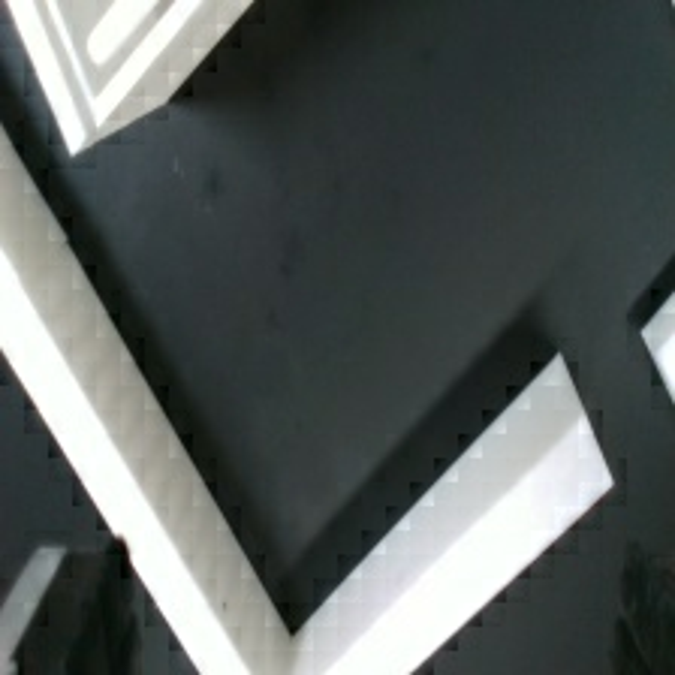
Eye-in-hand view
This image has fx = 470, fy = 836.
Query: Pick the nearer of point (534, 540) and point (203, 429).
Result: point (534, 540)
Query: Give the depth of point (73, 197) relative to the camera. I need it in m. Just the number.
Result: 0.201
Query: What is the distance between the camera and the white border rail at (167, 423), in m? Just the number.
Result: 0.219
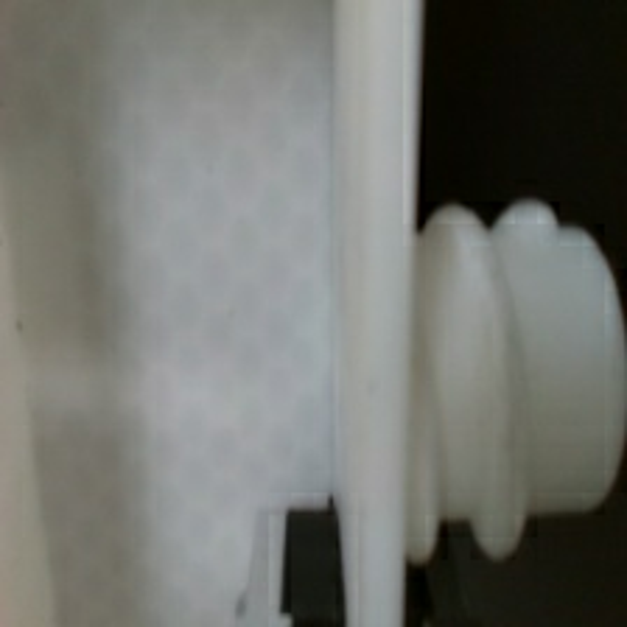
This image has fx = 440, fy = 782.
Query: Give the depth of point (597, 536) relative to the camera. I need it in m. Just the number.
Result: 0.101
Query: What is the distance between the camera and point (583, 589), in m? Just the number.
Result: 0.103
